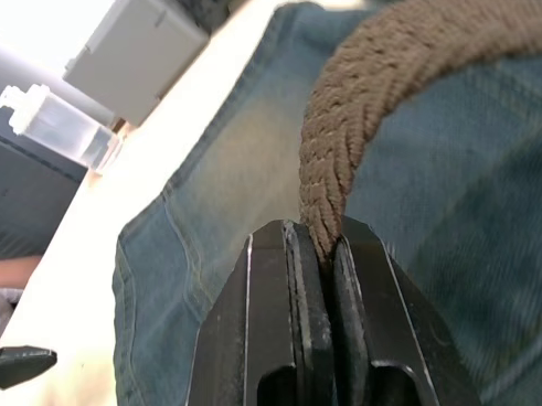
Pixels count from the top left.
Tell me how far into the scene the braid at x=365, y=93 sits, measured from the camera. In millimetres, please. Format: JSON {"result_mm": 73}
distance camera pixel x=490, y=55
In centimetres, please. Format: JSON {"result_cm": 6.9}
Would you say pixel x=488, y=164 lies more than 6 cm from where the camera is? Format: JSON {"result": true}
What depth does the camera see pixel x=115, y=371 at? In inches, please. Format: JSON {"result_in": 12.7}
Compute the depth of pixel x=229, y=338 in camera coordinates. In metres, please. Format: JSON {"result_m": 0.061}
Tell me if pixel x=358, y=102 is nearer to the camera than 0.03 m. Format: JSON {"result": false}
